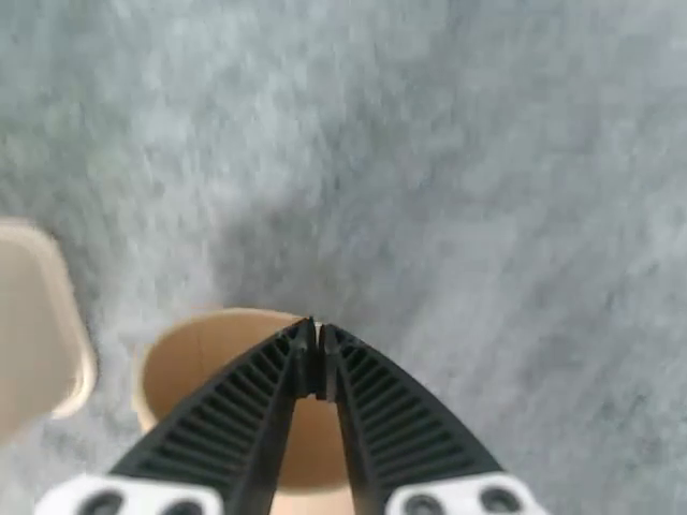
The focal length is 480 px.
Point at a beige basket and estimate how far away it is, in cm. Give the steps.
Location: (46, 353)
Edges: (47, 236), (47, 412)
Apparent size = 412 - 236 = 176 px
Actual size: about 6.0 cm
Depth = focal length * actual size / apparent size = 480 * 6.0 / 176 = 16.4 cm
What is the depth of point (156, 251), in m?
0.17
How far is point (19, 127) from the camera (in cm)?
16.8
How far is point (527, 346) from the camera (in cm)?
16.0
